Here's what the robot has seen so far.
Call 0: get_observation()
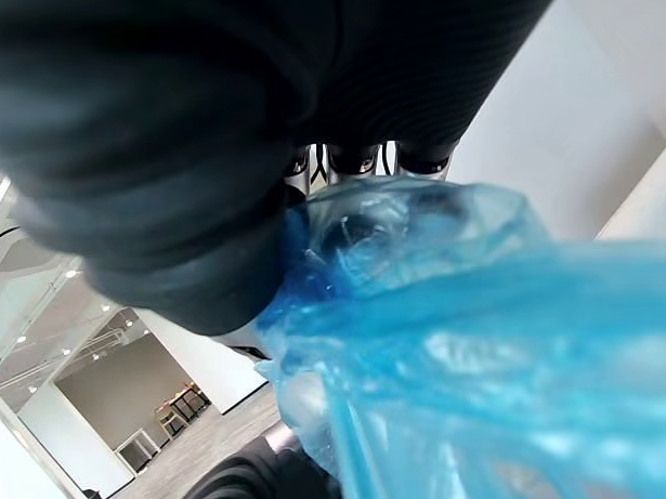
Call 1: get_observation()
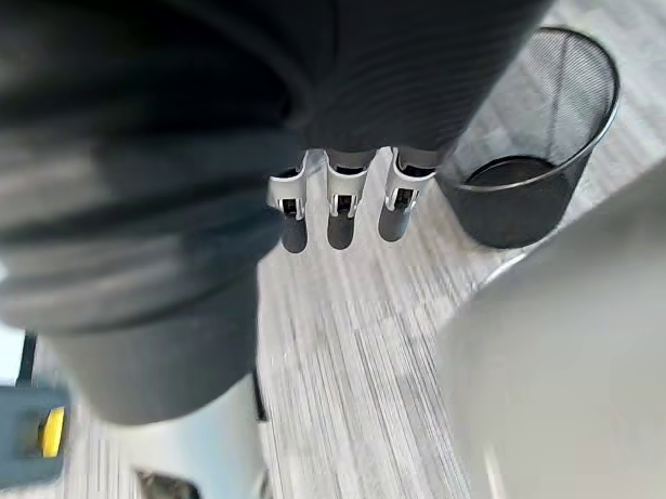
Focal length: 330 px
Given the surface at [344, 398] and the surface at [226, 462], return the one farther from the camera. the surface at [344, 398]
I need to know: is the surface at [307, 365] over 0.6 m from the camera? yes
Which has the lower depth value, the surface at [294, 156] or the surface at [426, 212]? the surface at [294, 156]
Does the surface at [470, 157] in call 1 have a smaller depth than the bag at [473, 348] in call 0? no
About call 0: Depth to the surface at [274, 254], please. 0.083 m
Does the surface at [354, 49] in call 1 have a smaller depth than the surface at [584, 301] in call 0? yes
